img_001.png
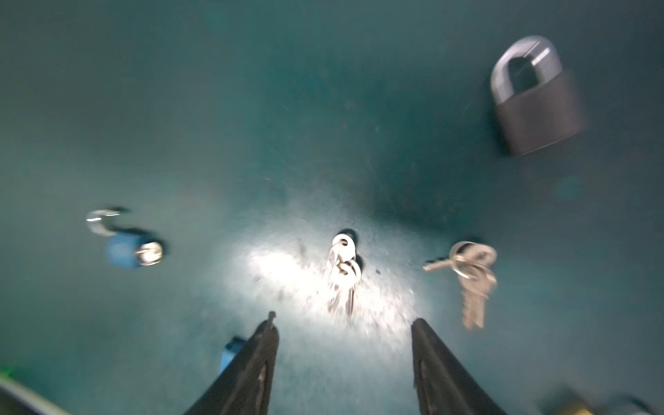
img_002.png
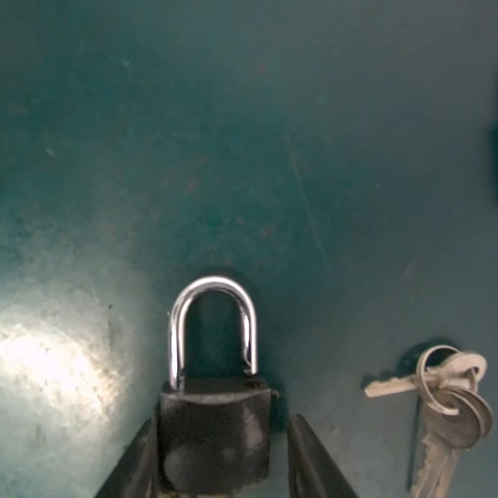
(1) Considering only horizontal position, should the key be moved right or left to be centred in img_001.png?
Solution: left
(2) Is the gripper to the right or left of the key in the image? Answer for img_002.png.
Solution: left
